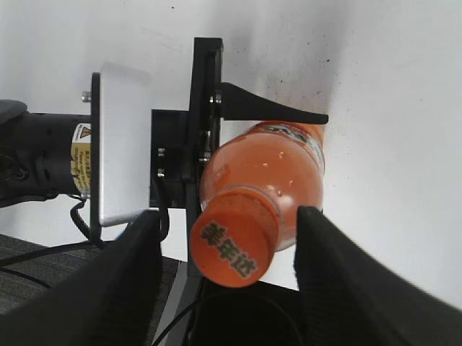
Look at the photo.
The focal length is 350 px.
> Is the target, the bottle @ [277, 169], left or right of where the fingers are?
The bottle @ [277, 169]? right.
> Determine if the end effector, advanced 5 cm along its pointing direction, would still be short of the bottle @ [277, 169]. True or false?
False
> From the tips of the fingers, how far is it to the cap @ [232, 246]? I need it in centimeters.
Distance is 0.9 cm.
